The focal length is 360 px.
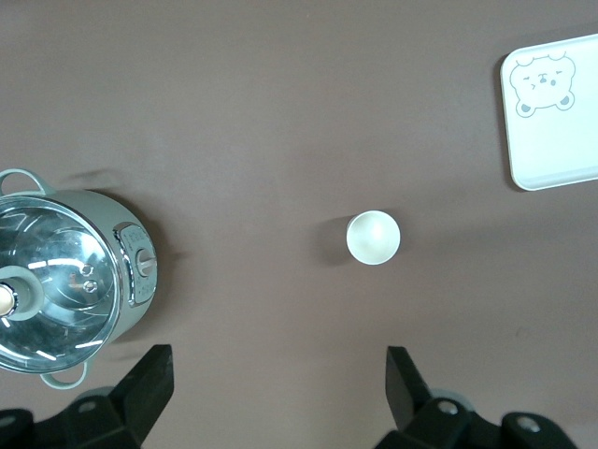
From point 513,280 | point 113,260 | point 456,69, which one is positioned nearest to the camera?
point 113,260

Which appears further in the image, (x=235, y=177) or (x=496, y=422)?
(x=496, y=422)

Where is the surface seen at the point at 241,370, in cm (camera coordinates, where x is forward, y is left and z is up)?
(63.0, 10.5, -24.8)

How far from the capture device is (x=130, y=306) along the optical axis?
507mm

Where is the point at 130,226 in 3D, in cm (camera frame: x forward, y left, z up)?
(53.0, 25.2, 0.3)

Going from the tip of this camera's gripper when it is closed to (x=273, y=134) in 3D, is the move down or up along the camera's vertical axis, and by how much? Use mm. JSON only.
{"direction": "up", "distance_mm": 213}

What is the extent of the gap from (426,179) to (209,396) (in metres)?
0.526

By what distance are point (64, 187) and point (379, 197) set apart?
1.701 ft

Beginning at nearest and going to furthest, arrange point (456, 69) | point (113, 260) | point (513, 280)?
point (113, 260), point (456, 69), point (513, 280)

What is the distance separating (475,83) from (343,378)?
53.5 cm

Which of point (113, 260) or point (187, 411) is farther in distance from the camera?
point (187, 411)

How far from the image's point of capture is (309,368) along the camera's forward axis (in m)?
0.628

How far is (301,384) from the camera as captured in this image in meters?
0.632

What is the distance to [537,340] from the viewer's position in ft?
2.040

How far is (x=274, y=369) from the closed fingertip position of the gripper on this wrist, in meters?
0.500

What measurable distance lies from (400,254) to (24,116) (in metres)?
0.651

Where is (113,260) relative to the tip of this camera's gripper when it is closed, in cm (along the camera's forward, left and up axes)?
(30.7, 23.6, 2.0)

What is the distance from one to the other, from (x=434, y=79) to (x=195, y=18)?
38.6 centimetres

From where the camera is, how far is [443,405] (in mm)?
105

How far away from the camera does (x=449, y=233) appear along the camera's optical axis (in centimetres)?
60.0

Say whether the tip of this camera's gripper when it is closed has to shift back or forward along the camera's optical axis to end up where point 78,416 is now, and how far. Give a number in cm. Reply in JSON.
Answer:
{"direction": "back", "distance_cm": 6.2}

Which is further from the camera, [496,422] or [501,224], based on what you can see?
[496,422]

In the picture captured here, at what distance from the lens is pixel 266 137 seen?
58.2 centimetres

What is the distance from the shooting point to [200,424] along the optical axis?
2.106ft

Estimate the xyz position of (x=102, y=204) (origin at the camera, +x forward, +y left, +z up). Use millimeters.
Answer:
(526, 292, 35)

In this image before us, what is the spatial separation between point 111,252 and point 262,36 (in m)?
0.390

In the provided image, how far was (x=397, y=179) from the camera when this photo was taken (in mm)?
590
